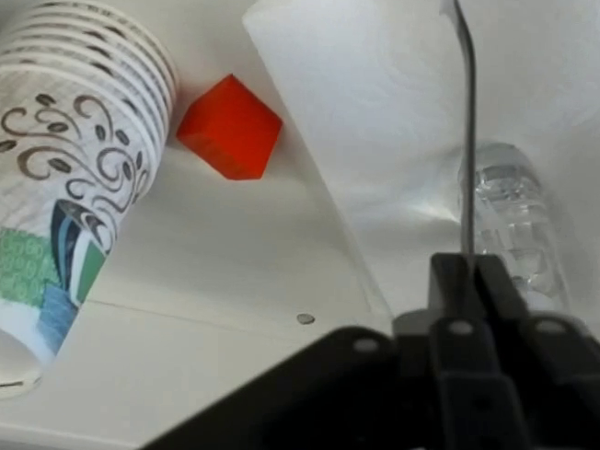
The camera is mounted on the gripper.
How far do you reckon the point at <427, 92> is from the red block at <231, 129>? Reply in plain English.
Measured point to point, the point at <427, 92> and the red block at <231, 129> are 0.101 m apart.
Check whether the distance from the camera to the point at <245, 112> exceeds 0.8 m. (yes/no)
no
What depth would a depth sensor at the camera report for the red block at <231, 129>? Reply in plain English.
The red block at <231, 129> is at a depth of 0.346 m.
